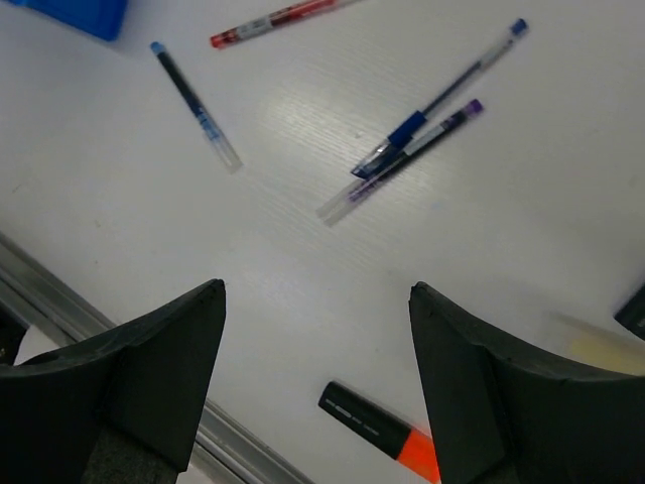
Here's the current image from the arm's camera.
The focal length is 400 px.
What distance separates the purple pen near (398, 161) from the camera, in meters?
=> About 0.287 m from the camera.
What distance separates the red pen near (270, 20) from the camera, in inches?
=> Maybe 12.3 in.
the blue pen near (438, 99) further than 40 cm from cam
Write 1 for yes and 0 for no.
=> 0
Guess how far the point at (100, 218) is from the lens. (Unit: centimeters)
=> Approximately 40.3 cm.
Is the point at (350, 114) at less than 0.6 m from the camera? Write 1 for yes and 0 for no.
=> 1
